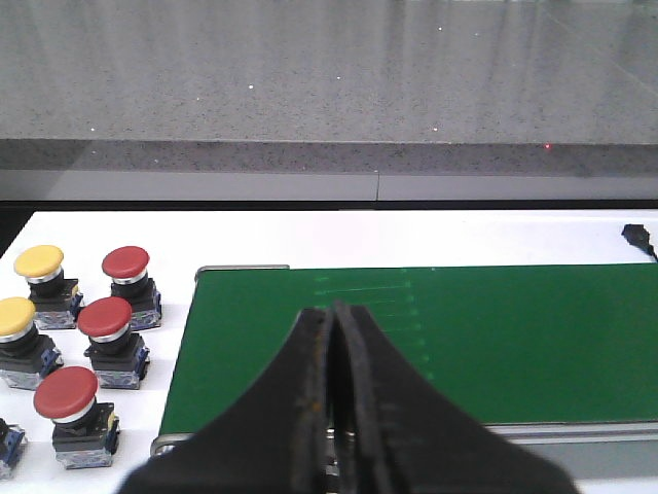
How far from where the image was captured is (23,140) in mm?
560

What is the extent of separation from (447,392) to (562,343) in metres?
0.102

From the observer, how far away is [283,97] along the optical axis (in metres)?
0.662

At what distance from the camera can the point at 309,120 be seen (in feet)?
1.999

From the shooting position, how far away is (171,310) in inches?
19.29

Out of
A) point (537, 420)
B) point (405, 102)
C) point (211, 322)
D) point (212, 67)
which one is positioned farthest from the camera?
point (212, 67)

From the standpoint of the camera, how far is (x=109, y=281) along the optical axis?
51.9cm

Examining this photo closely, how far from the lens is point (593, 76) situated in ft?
2.400

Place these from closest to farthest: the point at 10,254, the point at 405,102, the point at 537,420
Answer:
the point at 537,420 < the point at 10,254 < the point at 405,102

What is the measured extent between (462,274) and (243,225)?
273 millimetres

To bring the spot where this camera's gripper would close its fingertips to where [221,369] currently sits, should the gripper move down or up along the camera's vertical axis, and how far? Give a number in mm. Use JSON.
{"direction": "down", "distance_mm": 67}

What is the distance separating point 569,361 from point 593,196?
33.2 centimetres

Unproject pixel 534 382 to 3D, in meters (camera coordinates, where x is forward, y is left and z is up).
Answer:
(0.350, -0.140, -0.107)

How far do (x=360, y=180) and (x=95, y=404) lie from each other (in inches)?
14.60

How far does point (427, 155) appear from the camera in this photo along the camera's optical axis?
0.582 m

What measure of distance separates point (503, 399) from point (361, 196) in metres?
0.333

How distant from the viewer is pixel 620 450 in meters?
0.350

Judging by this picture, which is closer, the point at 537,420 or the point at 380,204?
the point at 537,420

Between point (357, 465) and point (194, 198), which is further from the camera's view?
point (194, 198)

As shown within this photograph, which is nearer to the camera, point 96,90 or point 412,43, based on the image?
point 96,90

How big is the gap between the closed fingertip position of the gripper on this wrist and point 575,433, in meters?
0.286

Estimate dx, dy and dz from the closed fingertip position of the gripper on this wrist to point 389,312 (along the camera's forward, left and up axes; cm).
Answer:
(28.4, -4.7, -3.5)

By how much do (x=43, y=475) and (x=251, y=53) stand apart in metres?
0.623

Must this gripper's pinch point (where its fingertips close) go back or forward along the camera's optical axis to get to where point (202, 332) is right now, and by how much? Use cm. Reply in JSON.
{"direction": "forward", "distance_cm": 26.5}

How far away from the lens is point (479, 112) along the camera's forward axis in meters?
0.632

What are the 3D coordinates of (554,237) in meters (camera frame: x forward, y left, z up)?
(0.590, -0.260, -0.013)

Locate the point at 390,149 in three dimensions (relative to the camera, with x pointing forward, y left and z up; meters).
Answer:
(0.576, -0.069, 0.087)
